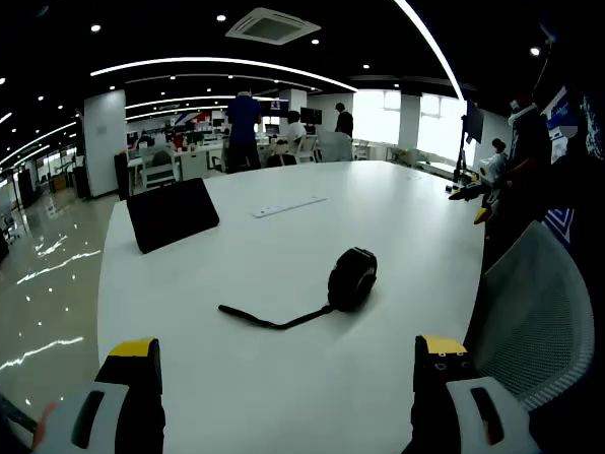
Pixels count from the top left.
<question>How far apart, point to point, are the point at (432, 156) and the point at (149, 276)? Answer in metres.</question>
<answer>Between the point at (432, 156) and the point at (149, 276), the distance is 5.89 m.</answer>
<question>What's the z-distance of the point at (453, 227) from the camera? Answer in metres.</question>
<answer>As far as I can tell, the point at (453, 227) is 0.63 m from the camera.</answer>
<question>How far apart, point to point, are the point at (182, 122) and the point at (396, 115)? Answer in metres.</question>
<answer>In the real scene, the point at (182, 122) and the point at (396, 115) are separated by 6.19 m, point to point.</answer>
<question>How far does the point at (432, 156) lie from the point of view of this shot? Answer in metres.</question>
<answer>The camera depth at the point at (432, 156) is 4.57 m.</answer>
